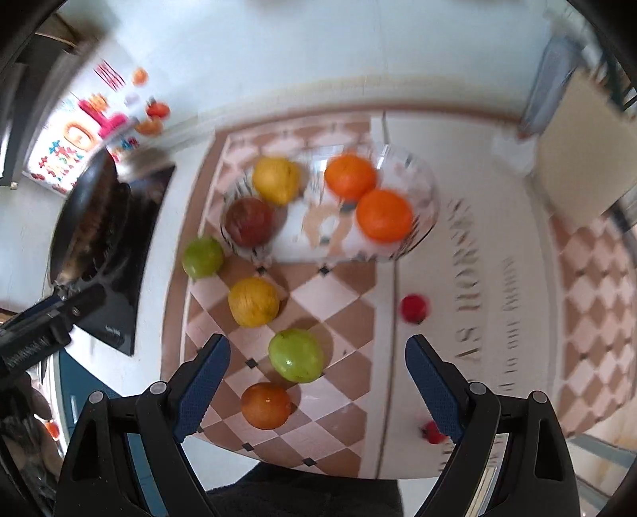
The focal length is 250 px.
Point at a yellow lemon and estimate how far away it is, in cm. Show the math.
Pixel: (253, 300)
Endpoints: (246, 278), (260, 325)
Size in pixels = √((260 − 246)² + (325 − 278)²) = 49 px
True size ≈ 5.4 cm
Distance = focal length × true size ÷ size in pixels = 250 × 5.4 ÷ 49 = 27.6 cm
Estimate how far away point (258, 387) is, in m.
0.23
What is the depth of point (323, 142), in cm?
34.7
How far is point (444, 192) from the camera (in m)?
0.28
